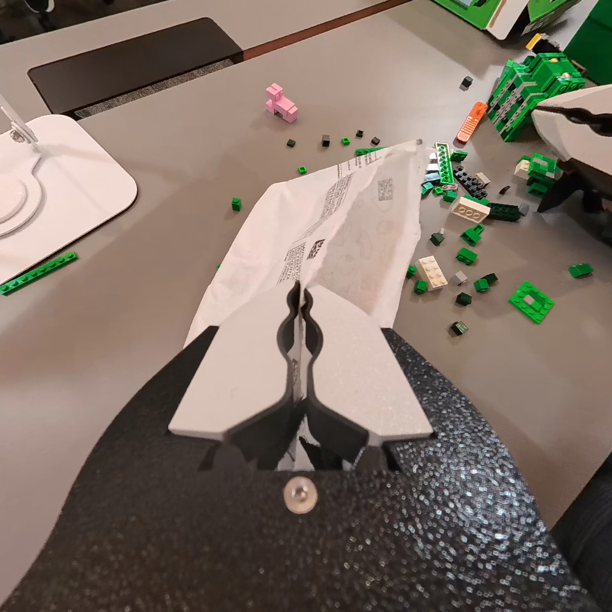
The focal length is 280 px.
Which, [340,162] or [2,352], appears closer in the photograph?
[2,352]

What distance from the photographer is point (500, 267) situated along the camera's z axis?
0.29 m

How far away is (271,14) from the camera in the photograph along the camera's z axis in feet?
1.35

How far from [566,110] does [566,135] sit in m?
0.02

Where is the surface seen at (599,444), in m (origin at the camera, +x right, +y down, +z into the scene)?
(0.242, 0.114, 0.239)

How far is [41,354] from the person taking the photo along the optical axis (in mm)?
220

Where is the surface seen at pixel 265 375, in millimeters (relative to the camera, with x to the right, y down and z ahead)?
(-11, 19, 78)

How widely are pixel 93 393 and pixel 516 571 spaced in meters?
0.26

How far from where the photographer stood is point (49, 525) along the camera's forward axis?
0.18m

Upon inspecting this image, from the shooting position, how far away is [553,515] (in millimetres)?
217

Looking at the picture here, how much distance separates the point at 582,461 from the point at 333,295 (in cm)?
27.5

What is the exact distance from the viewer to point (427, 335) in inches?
10.16

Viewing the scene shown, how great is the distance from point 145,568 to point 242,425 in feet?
0.09

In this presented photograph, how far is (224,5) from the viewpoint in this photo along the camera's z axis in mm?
411

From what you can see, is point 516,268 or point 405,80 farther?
point 405,80

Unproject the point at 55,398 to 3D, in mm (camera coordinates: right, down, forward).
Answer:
(-195, 72, 210)

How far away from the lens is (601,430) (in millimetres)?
243

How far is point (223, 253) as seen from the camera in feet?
0.88

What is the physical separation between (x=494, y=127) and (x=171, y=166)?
40.8 cm

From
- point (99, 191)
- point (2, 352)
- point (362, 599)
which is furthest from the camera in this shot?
point (99, 191)

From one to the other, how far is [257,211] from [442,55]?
42.1 cm

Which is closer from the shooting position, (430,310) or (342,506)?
(342,506)

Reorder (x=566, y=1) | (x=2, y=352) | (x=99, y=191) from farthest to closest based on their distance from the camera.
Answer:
(x=566, y=1), (x=99, y=191), (x=2, y=352)
